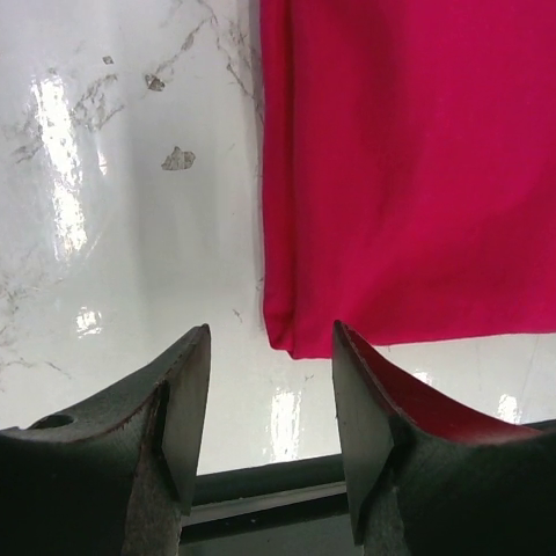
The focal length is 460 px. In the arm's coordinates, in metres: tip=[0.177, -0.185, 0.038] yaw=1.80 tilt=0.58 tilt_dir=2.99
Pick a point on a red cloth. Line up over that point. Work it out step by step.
Red cloth: pixel (451, 161)
Going straight down, the gripper lands at: (250, 301)
Error right in the picture ≈ 0.064 m
Error up in the picture ≈ 0.054 m
Picture right, in the arm's axes = (cos(yaw), sin(yaw)) = (cos(1.80), sin(1.80)) = (-0.227, 0.974)
Picture up, in the arm's axes = (-sin(yaw), cos(yaw)) = (-0.974, -0.227)
Move = error right * picture right + error up * picture up = 0.064 * (-0.227, 0.974) + 0.054 * (-0.974, -0.227) = (-0.067, 0.050) m
Goal = tip + move = (0.177, -0.185) + (-0.067, 0.050) = (0.110, -0.135) m
Distance to move = sqrt((-0.067)^2 + 0.050^2) = 0.084 m
Lined up before the move (within 0.02 m)? 0.084 >= 0.02, so no
